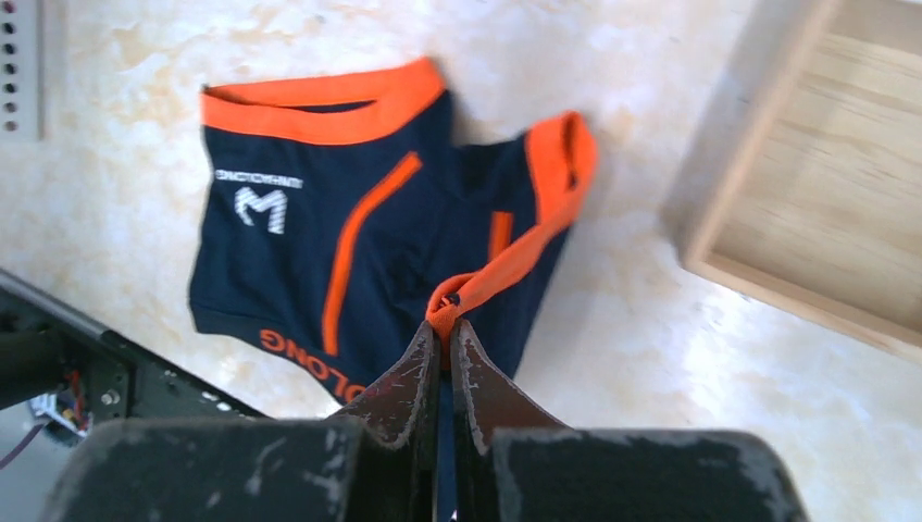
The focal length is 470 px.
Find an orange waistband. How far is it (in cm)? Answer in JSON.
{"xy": [248, 108], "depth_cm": 31.1}
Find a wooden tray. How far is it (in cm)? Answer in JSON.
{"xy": [805, 238], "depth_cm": 21.9}
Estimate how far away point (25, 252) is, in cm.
44.1
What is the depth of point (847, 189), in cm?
21.0
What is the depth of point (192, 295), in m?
0.367
